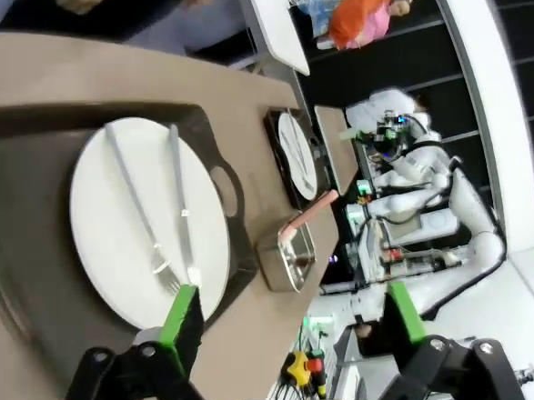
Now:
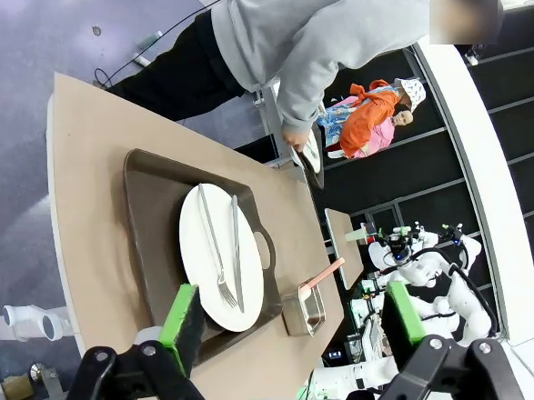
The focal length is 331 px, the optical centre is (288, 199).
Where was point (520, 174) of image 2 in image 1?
[523, 75]
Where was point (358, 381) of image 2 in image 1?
[357, 317]
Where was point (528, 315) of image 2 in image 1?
[526, 223]
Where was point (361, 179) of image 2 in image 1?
[354, 71]
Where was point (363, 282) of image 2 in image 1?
[358, 182]
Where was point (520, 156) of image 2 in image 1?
[527, 57]
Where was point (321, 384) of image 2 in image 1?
[316, 316]
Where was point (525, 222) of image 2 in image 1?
[528, 125]
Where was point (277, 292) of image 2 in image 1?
[249, 244]
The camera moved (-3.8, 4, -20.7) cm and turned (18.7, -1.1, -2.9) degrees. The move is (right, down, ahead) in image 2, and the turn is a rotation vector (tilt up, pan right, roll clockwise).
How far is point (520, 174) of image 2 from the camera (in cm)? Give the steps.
Same point in image 1: (523, 75)
Lens distortion: too large to triangulate
Estimated depth: about 386.8 cm
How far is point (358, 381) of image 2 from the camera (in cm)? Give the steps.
Same point in image 1: (357, 317)
Lens distortion: too large to triangulate
Estimated depth: about 108.0 cm
